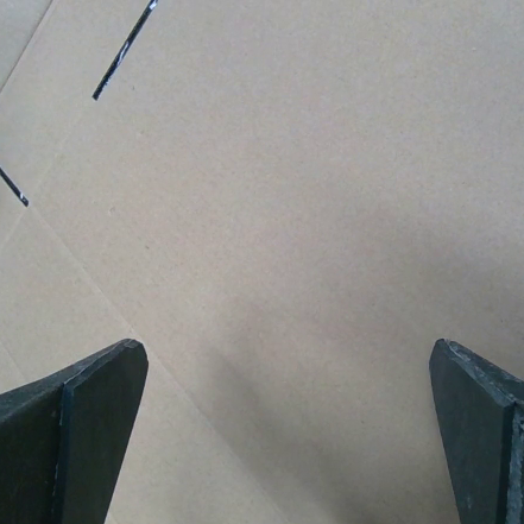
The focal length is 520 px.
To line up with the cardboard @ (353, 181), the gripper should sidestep right.
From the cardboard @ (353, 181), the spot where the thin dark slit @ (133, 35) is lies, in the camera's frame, 9.5 cm to the left, 7.9 cm up and 5.8 cm forward.
